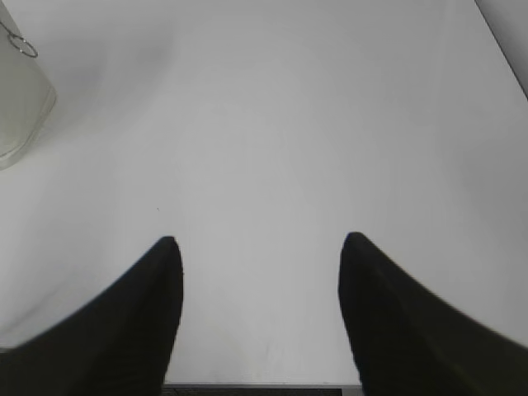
Operator: How far does the TCP still need to travel forward to reach the level of the bag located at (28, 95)?
Robot: 0.306 metres.
Operator: what's the side-to-side gap from the fingers to the bag
Robot: Left by 0.223 metres.
